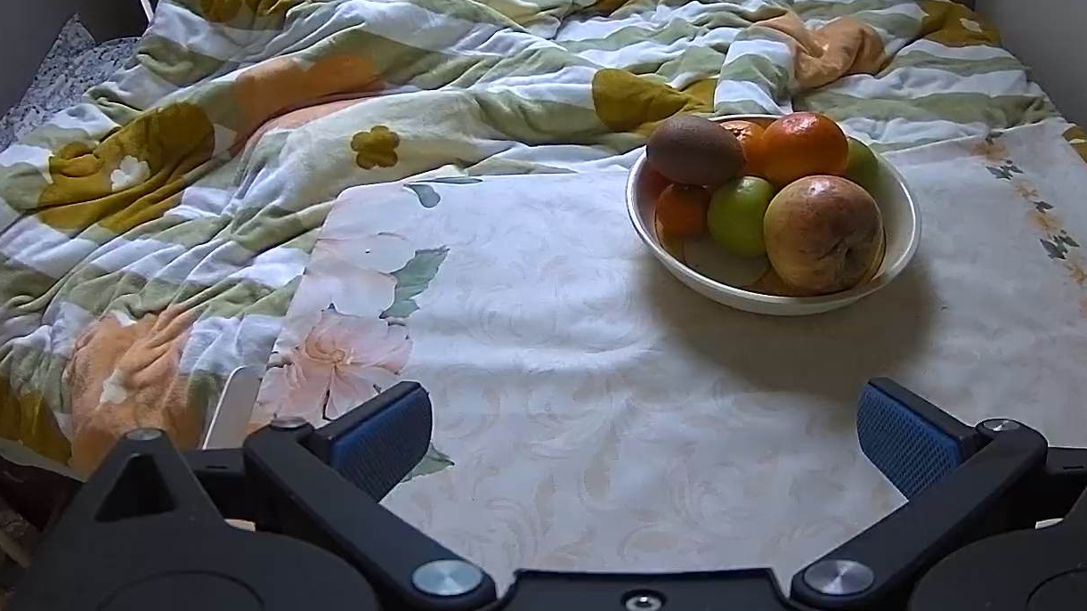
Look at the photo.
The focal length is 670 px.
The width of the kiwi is 0.061m.
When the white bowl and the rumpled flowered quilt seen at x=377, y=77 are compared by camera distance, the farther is the rumpled flowered quilt.
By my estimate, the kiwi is 0.401m from the camera.
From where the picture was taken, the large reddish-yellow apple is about 0.347m away.
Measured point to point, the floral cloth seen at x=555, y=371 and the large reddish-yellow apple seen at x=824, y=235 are 0.164m apart.
